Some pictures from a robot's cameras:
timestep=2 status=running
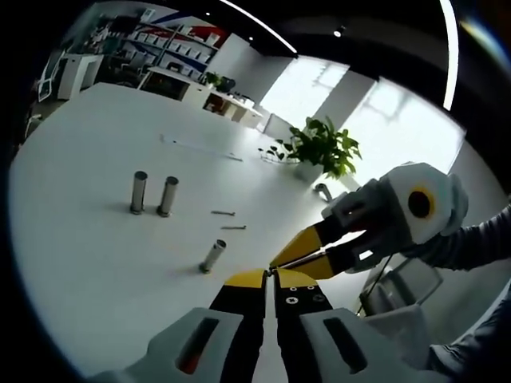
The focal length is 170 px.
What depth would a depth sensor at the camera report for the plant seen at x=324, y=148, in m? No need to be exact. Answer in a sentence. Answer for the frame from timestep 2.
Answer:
The distance from the camera to the plant seen at x=324, y=148 is 0.8 m.
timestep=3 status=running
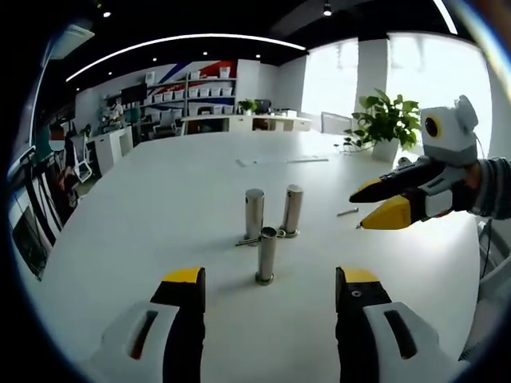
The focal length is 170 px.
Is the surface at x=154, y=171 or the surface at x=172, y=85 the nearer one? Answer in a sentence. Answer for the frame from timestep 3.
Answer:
Measured from the camera, the closer of the surface at x=154, y=171 and the surface at x=172, y=85 is the surface at x=154, y=171.
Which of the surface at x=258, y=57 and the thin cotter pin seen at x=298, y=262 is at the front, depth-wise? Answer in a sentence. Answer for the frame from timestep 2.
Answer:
Checking the surface at x=258, y=57 against the thin cotter pin seen at x=298, y=262, the one with less depth is the thin cotter pin seen at x=298, y=262.
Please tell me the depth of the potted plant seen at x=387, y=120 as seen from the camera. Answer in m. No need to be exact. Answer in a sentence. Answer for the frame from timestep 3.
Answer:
In camera coordinates, the potted plant seen at x=387, y=120 has a depth of 0.6 m.
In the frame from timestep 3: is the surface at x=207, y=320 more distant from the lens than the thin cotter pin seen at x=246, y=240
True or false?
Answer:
false
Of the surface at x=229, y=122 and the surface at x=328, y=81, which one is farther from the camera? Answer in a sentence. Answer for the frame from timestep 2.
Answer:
Of the surface at x=328, y=81 and the surface at x=229, y=122, the one sitting further away is the surface at x=328, y=81.
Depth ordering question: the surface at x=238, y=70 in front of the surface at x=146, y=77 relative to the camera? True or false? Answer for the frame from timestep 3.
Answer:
false
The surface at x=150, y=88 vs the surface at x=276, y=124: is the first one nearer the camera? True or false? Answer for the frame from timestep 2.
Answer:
false
